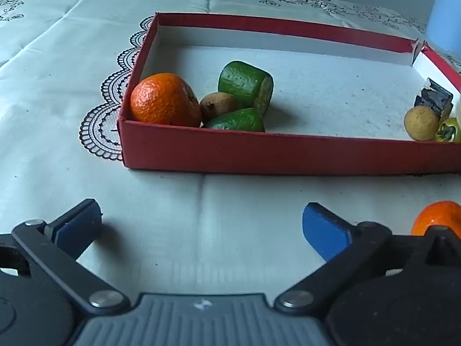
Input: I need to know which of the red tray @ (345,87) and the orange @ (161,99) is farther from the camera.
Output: The red tray.
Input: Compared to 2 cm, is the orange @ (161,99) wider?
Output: Yes.
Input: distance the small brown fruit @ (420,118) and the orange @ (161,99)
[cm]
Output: 19.7 cm.
